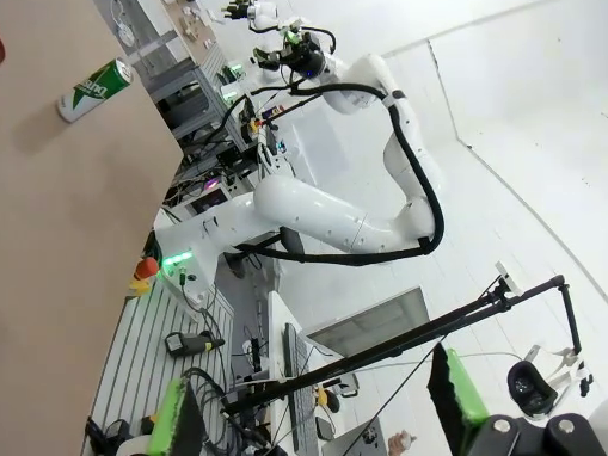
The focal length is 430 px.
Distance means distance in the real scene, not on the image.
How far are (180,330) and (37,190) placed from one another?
580 mm

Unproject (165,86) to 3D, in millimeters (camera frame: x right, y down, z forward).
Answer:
(-838, -873, 2466)

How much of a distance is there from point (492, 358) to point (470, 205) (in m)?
1.593

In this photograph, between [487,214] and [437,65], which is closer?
[487,214]

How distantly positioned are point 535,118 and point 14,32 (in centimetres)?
436.2

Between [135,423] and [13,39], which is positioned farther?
[135,423]

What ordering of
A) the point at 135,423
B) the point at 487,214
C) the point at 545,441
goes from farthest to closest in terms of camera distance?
the point at 487,214
the point at 135,423
the point at 545,441

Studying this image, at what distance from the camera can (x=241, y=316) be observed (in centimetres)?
334.1

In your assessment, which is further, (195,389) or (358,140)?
(358,140)

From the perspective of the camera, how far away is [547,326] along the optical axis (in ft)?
7.083

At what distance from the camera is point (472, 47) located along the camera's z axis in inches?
149.83

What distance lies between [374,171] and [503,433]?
434.9cm

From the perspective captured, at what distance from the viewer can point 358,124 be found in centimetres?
410.1

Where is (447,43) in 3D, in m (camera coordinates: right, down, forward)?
(1.389, -1.807, 3.814)

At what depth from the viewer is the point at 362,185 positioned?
4342 mm

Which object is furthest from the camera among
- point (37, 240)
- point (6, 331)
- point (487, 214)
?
point (487, 214)

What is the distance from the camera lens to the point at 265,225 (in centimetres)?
102.0

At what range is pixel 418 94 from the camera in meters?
4.135

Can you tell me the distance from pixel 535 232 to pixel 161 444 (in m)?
3.188

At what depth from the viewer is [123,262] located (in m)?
0.663

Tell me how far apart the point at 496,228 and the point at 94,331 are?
3.060 m

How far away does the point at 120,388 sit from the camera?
706 millimetres

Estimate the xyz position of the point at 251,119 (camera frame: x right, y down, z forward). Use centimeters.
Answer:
(-34.0, -70.9, 276.8)
